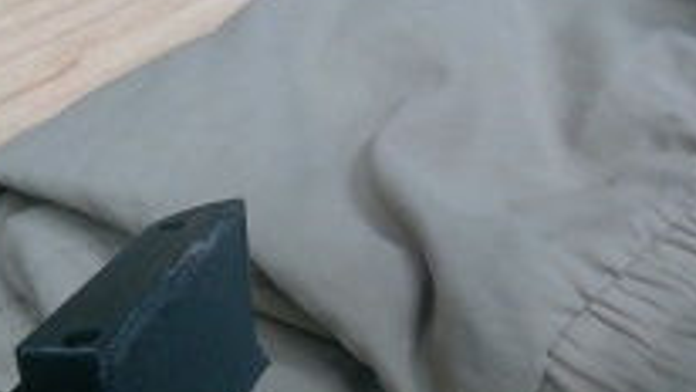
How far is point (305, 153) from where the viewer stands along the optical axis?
15.7 cm

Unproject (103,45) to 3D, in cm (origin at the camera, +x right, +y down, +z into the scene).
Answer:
(-6.7, -4.1, 21.6)

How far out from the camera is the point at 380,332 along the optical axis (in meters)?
0.13

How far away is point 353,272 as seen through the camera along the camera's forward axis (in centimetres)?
13.5

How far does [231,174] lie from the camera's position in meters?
0.15

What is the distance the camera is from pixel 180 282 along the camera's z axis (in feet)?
0.27

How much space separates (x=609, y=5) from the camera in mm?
229

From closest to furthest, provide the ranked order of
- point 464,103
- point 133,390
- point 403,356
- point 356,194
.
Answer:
1. point 133,390
2. point 403,356
3. point 356,194
4. point 464,103

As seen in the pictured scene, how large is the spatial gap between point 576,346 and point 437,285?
0.03 meters

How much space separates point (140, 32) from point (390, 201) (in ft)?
0.36

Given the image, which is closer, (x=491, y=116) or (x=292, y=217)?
(x=292, y=217)

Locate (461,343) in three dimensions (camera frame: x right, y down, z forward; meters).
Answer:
(0.020, 0.025, 0.125)

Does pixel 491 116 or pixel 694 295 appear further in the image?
pixel 491 116

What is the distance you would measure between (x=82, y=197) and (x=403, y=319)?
0.194ft

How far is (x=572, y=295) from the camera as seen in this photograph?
0.424ft

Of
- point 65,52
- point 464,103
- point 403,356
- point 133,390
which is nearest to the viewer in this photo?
point 133,390

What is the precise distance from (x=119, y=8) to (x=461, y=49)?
101mm

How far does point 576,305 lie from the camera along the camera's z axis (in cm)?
12.8

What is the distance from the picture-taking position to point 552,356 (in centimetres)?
12.1

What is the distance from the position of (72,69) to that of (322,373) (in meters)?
0.12

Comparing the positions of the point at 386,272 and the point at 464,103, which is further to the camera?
the point at 464,103

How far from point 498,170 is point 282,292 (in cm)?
6.4

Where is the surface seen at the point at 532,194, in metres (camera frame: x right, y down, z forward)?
(0.044, 0.000, 0.171)
